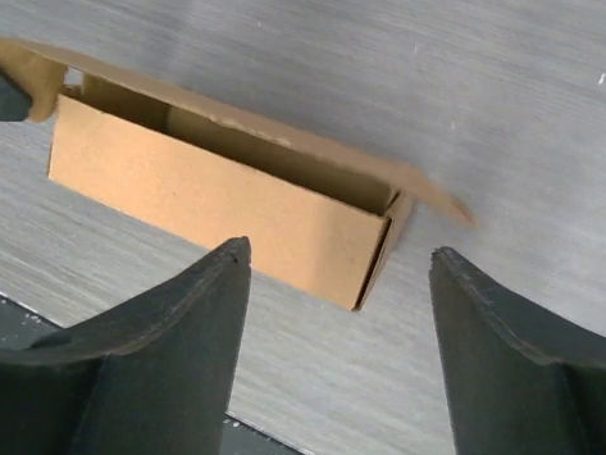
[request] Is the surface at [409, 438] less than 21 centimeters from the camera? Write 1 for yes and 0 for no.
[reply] 0
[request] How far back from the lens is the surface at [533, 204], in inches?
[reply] Its depth is about 11.5 inches.
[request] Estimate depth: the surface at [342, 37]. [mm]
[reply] 318 millimeters from the camera.
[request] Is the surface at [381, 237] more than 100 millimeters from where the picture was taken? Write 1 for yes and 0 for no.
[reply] 1
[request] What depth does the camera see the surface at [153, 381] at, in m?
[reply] I'd say 0.080 meters.
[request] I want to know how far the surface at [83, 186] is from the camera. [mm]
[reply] About 263 millimeters from the camera.
